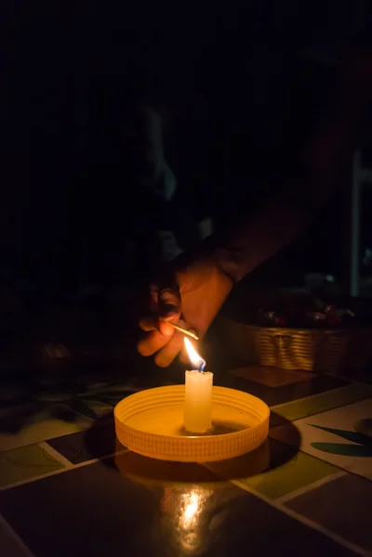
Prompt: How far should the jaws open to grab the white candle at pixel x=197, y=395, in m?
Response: 0.021 metres.

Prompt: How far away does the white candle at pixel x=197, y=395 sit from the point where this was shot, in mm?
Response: 687 millimetres.

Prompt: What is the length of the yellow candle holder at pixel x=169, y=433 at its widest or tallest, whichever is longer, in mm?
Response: 125 millimetres.

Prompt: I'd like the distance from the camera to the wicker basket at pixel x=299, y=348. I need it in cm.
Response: 88.5 centimetres.

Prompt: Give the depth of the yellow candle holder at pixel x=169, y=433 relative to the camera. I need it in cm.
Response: 69.8 centimetres.

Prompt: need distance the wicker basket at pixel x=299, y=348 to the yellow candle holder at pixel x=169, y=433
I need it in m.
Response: 0.235 metres.

